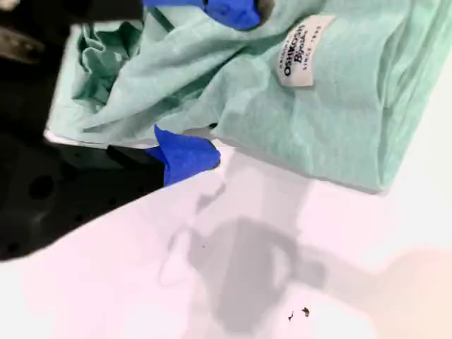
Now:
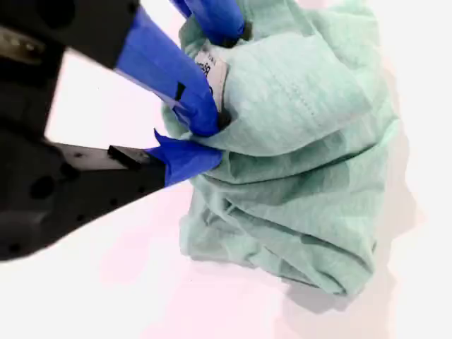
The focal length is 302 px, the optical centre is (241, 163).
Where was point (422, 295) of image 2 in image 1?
[233, 231]
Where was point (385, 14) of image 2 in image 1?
out of view
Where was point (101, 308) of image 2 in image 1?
out of view
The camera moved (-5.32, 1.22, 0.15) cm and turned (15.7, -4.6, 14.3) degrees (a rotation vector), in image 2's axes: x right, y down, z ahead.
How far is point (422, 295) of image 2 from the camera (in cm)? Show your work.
Same point in image 1: (233, 231)
Lens distortion: too large to triangulate
Depth by eye ≈ 12.8 cm
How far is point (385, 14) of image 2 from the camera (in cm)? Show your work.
Same point in image 1: out of view, so can't triangulate
Depth by eye ≈ 17.2 cm
